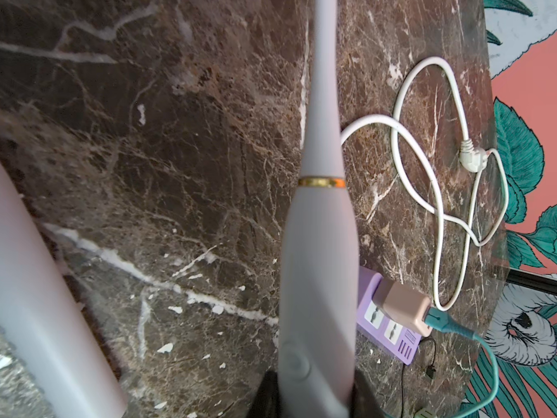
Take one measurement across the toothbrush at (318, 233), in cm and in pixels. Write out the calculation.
True size ~ 2.0 cm
Edge pixels: (284, 233), (356, 235)
Size in the image = sqrt((356 - 284)**2 + (235 - 233)**2) = 72 px
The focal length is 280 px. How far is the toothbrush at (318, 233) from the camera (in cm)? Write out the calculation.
Depth = focal length * true size / size in the image = 280 * 2.0 / 72 = 7.8 cm
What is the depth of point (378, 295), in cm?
25.9
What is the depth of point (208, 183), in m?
0.171
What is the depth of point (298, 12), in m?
0.194
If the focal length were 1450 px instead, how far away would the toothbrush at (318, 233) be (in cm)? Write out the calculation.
Depth = focal length * true size / size in the image = 1450 * 2.0 / 72 = 40.3 cm
